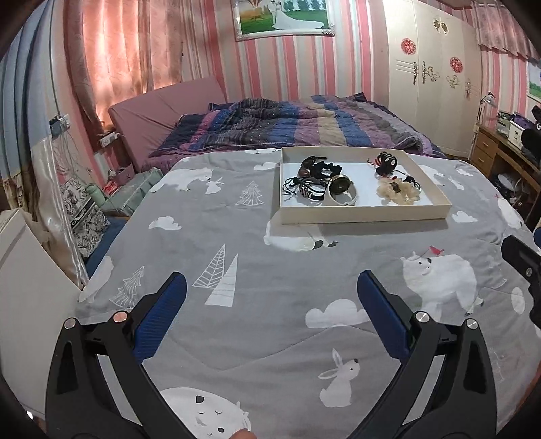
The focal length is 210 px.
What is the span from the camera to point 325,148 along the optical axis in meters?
0.478

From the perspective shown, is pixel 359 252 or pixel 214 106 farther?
pixel 214 106

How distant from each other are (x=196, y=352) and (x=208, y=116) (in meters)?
1.800

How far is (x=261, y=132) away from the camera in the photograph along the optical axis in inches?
53.70

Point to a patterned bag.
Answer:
(84,220)

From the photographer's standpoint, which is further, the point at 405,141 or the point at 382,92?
the point at 382,92

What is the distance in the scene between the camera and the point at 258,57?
2.279m

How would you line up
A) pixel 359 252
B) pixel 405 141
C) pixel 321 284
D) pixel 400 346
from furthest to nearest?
pixel 405 141 > pixel 359 252 > pixel 321 284 > pixel 400 346

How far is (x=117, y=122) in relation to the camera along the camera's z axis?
108.1cm

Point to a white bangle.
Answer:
[343, 199]

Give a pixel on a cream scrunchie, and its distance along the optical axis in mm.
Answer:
[395, 192], 350 mm

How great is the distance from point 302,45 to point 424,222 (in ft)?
9.558

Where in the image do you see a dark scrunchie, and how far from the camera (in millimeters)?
(322, 166), 443 millimeters

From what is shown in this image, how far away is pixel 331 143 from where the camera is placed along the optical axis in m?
1.160

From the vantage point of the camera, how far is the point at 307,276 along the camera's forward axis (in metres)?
0.255

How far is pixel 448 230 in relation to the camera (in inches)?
10.96

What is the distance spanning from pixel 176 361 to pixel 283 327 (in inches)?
5.09

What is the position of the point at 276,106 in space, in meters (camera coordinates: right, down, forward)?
(0.050, -0.989, 1.725)

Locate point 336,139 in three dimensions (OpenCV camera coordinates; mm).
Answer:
(402, -458, 1167)

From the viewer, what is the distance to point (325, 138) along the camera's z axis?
1181mm

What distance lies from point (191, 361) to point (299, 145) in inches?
47.24
